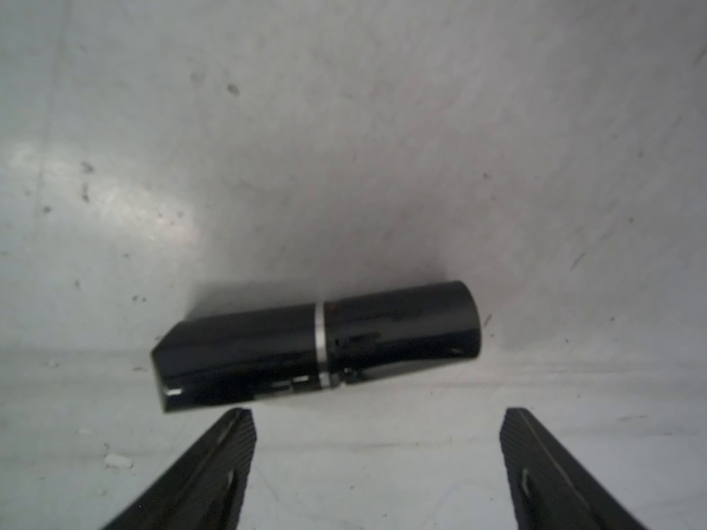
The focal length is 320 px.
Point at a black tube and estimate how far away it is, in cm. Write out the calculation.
Location: (232, 358)
Edge pixels: (155, 369), (479, 322)
Size in the image = √((479 - 155)² + (369 - 322)²) = 327 px
Physical size ≈ 7.9 cm
Distance = focal length × physical size / size in the image = 320 × 7.9 / 327 = 7.7 cm
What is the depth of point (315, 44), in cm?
6.3
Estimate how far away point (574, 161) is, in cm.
8.3
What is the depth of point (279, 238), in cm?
8.0
